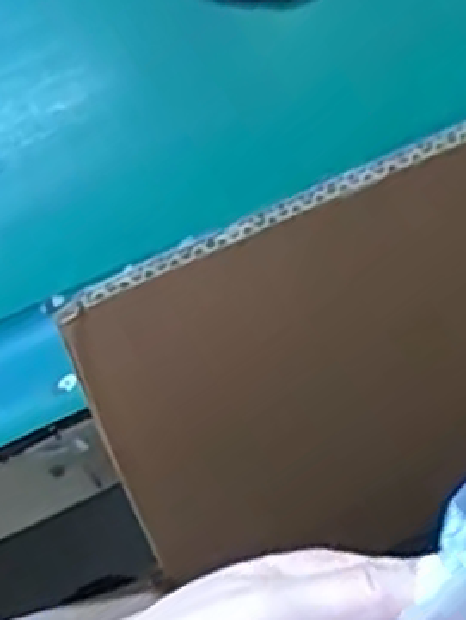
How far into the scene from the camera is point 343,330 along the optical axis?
0.43 m

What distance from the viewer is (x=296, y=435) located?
0.45 m

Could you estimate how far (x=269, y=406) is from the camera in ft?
1.44

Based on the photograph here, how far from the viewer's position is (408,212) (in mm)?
410

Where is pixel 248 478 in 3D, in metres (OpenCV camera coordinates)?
(0.006, 0.070, 0.453)

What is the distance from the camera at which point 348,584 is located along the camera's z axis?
277mm

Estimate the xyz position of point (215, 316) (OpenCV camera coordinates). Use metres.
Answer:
(-0.007, 0.003, 0.401)

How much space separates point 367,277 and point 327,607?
0.17m

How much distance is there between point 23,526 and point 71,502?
0.065 ft

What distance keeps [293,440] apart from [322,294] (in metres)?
0.07

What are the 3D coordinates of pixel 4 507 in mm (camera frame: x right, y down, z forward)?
(-81, 70, 381)

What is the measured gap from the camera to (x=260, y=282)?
402 millimetres

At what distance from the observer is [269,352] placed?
42.3 cm

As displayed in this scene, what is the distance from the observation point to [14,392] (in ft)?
1.17

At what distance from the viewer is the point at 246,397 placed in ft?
1.41
